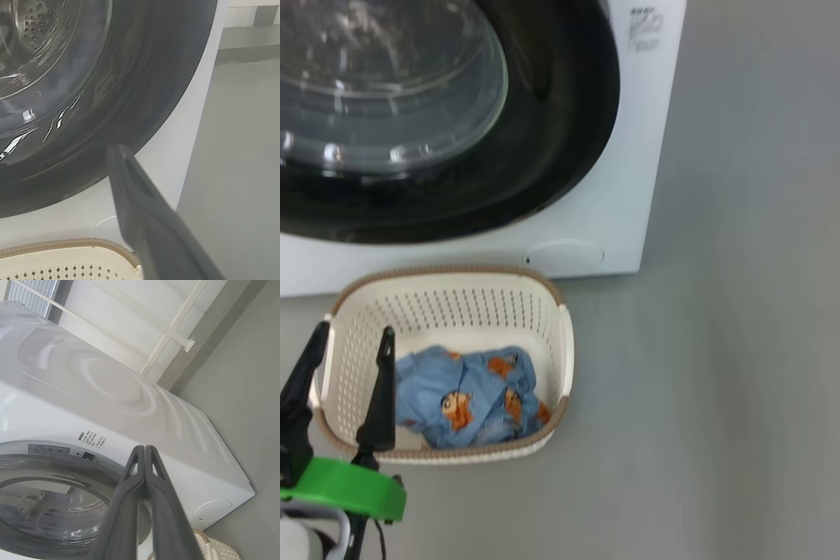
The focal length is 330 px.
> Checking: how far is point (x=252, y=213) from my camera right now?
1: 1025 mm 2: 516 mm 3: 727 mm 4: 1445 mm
3
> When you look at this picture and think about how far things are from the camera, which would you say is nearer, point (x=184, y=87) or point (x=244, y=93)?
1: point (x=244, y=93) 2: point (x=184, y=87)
2
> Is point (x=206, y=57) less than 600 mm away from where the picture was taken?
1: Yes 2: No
1
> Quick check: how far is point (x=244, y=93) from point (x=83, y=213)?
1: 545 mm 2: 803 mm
2
